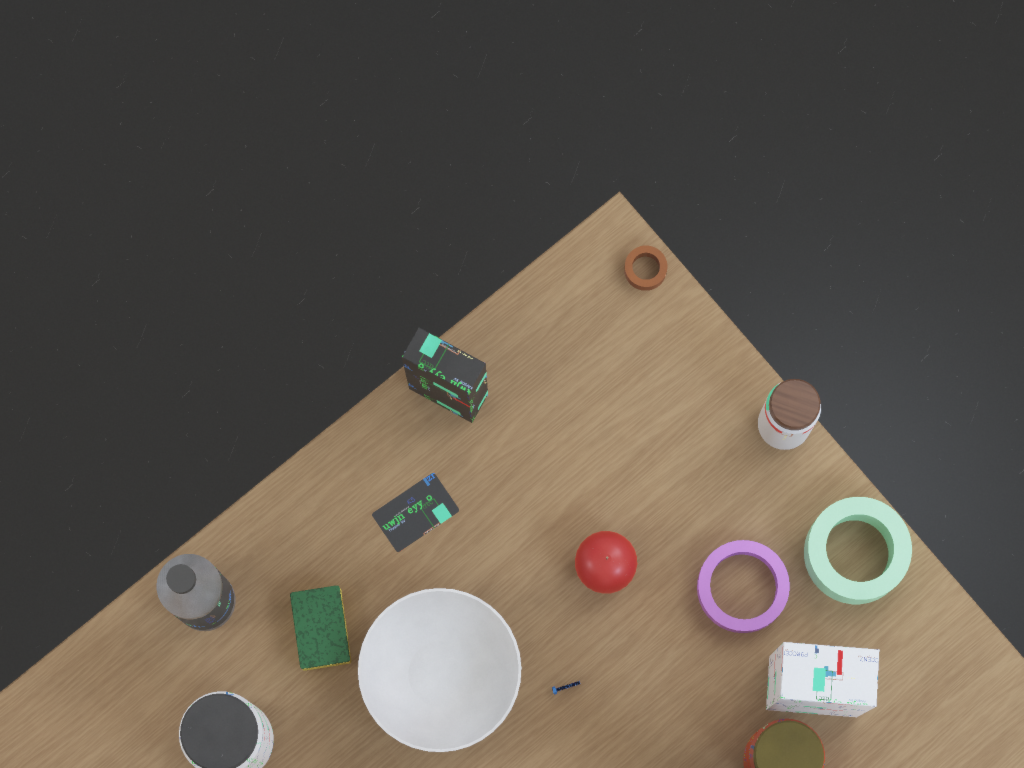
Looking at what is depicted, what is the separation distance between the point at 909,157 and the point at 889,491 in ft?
1.709

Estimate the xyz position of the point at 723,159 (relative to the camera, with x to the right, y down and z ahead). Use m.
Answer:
(0.325, -0.345, 4.028)

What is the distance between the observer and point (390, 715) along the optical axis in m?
2.900

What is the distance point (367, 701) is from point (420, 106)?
4.618 feet

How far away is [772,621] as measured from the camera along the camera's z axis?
292.5cm

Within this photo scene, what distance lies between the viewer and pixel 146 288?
13.106 ft

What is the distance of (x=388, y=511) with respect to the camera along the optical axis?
2.973 m

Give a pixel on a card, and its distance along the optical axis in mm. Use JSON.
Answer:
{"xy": [415, 512], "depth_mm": 2973}

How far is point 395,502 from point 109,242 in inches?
47.02

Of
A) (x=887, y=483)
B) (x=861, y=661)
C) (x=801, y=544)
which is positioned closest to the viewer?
(x=861, y=661)

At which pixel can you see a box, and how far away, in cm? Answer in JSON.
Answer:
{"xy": [822, 679], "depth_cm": 276.5}

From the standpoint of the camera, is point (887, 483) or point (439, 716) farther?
point (887, 483)

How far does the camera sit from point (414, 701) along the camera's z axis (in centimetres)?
292.8

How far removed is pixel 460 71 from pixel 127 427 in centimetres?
75.1

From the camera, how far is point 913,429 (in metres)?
3.946

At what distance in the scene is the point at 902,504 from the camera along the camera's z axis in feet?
12.875

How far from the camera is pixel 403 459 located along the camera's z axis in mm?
2986

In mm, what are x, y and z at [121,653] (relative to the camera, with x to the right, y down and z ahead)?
(-439, 303, 2945)

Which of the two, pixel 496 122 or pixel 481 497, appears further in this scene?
pixel 496 122
